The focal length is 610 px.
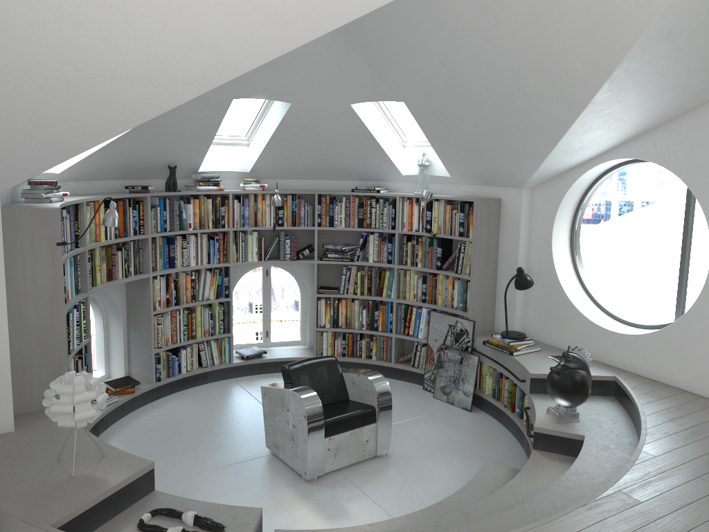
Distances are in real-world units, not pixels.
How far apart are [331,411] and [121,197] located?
2.66m

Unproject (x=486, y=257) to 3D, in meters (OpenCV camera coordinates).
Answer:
(1.31, 0.10, 6.10)

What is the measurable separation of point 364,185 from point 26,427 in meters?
4.25

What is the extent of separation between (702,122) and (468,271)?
242cm

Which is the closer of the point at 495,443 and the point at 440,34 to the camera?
the point at 440,34

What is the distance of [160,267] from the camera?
6085mm

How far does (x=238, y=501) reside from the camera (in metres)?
4.33

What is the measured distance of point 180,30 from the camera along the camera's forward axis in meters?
2.42

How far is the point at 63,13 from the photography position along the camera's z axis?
218 centimetres

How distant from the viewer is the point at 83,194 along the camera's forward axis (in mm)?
5457

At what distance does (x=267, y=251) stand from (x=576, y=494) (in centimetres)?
417

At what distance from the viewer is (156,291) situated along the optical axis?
6005mm

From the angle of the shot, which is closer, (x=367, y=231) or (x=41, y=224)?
(x=41, y=224)

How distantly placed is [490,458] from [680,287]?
17930mm

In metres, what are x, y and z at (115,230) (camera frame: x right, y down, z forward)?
(-2.13, -0.15, 5.49)

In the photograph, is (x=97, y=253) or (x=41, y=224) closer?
(x=41, y=224)

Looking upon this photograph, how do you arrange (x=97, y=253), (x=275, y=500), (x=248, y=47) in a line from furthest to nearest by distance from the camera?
(x=97, y=253)
(x=275, y=500)
(x=248, y=47)

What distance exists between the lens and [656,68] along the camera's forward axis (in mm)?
3696

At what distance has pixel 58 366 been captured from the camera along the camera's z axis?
4146 millimetres

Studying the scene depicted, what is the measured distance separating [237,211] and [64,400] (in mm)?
3485

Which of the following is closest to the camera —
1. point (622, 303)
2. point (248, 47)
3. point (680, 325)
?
point (248, 47)

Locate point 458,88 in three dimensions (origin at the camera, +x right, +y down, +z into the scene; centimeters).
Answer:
(80, -123, 473)

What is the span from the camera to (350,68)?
528 cm
